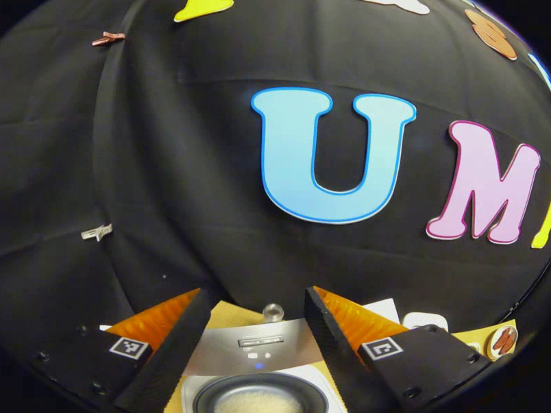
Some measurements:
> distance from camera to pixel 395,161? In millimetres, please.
366 millimetres, roughly.
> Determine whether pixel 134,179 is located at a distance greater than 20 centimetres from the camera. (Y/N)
Y
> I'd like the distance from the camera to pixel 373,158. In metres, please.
It's roughly 0.377 metres from the lens.
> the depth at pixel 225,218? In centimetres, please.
Maybe 48.6 centimetres.
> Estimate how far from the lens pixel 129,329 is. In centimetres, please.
It's roughly 7.9 centimetres from the lens.
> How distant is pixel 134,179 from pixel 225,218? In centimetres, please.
I'd say 28.7 centimetres.
